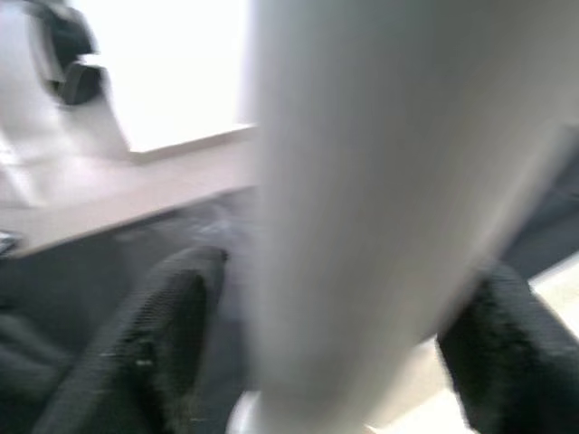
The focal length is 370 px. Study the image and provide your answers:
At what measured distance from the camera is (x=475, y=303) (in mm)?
67

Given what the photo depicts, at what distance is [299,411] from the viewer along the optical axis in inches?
3.15

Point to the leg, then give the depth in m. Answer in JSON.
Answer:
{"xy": [362, 181], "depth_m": 0.050}

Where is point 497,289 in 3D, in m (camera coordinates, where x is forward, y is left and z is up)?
(0.066, -0.037, -0.014)

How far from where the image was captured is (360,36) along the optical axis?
0.041 metres

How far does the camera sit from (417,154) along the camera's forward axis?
47mm

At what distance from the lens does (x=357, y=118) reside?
45 millimetres

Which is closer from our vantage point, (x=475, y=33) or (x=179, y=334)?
(x=475, y=33)

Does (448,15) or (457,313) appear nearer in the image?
(448,15)

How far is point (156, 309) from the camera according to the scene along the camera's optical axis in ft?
0.217

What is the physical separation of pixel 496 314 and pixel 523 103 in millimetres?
37

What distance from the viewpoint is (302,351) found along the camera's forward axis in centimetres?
6.8

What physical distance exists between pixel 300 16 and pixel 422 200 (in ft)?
0.093

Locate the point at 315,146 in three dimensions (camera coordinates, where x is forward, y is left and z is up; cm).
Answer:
(4.9, -0.3, 0.9)

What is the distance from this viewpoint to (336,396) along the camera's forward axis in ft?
0.245
